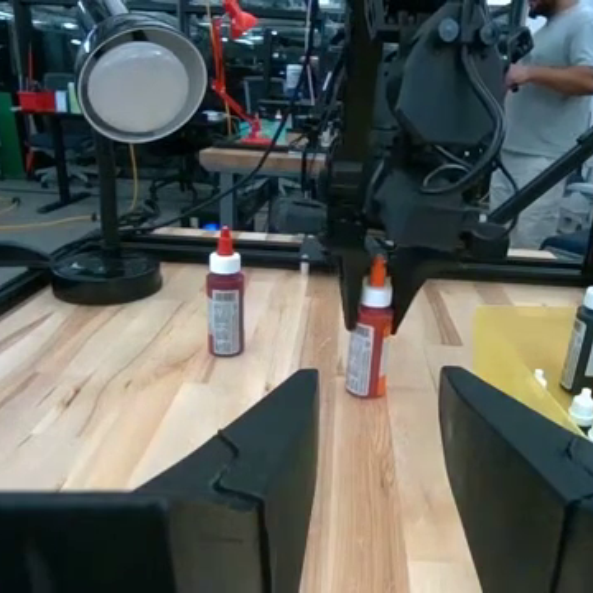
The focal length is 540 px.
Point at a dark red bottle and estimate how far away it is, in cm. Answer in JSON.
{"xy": [226, 300], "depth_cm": 48.6}
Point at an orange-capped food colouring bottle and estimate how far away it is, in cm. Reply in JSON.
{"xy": [366, 343], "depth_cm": 43.2}
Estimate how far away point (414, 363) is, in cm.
51.8
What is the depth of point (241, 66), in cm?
246.2
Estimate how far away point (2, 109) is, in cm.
371.0
